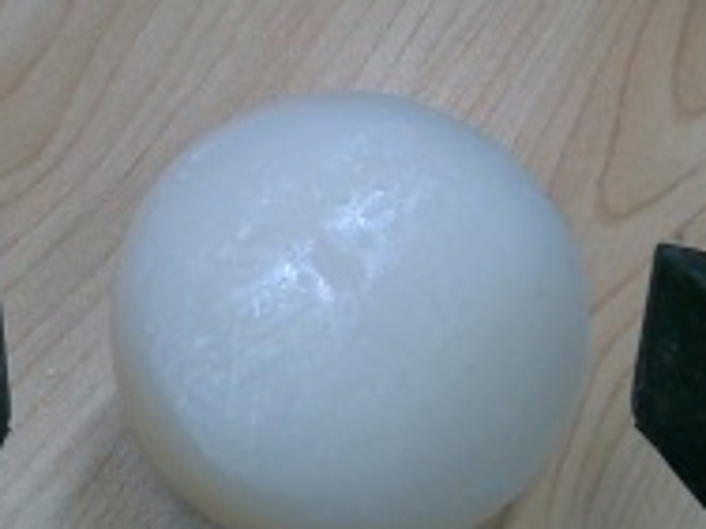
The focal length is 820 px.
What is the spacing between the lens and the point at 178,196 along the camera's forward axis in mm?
110

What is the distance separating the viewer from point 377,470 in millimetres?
99

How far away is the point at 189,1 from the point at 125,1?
0.013 m

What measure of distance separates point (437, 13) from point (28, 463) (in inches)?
4.58

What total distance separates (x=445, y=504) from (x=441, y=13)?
105mm

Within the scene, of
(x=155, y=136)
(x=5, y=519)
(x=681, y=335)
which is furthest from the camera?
(x=155, y=136)

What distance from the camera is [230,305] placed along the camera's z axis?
10.3 centimetres

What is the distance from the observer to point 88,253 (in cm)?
14.2

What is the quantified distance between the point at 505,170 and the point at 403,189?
1.6 centimetres

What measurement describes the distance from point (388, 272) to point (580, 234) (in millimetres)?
60

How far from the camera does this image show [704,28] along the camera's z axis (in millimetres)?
173

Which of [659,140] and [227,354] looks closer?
[227,354]

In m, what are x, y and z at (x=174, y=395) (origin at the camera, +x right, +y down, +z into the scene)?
(-0.022, 0.016, 0.100)

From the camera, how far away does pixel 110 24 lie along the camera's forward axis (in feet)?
0.524

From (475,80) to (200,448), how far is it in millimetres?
97

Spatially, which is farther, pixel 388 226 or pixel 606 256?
pixel 606 256

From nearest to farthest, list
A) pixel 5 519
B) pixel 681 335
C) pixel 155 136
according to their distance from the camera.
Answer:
pixel 681 335 < pixel 5 519 < pixel 155 136

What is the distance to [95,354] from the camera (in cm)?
13.5

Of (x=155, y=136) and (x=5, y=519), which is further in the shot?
(x=155, y=136)

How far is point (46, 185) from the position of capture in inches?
5.72

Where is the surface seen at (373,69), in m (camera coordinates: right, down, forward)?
(0.004, -0.039, 0.162)

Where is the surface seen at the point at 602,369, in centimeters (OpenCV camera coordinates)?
(4.1, 1.7, 14.4)

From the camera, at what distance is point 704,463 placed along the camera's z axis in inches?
3.65
